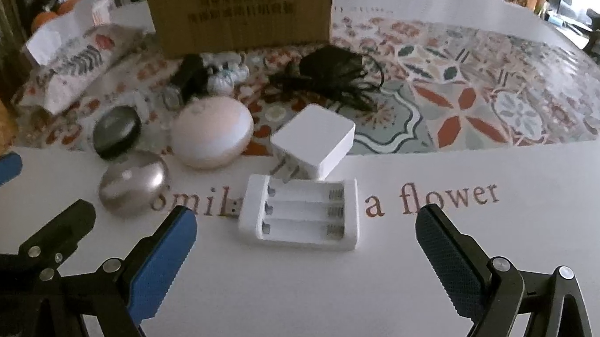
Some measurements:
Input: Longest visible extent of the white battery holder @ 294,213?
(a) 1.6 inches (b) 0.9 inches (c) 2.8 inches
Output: c
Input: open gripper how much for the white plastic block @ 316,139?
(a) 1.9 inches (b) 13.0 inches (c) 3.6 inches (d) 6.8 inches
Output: a
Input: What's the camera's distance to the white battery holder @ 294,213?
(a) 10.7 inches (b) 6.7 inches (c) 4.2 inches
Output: b
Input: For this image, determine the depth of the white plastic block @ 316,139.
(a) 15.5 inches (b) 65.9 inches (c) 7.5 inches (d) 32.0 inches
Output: c
